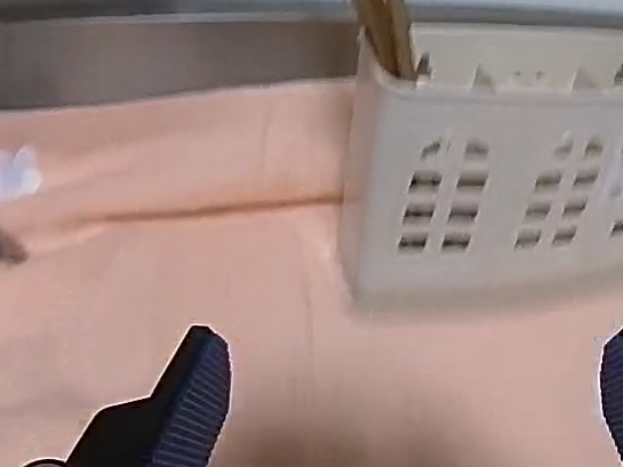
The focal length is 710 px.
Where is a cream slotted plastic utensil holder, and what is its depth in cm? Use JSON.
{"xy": [518, 166], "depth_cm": 32.9}
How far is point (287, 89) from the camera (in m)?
0.418
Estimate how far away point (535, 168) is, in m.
0.333
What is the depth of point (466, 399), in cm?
33.5
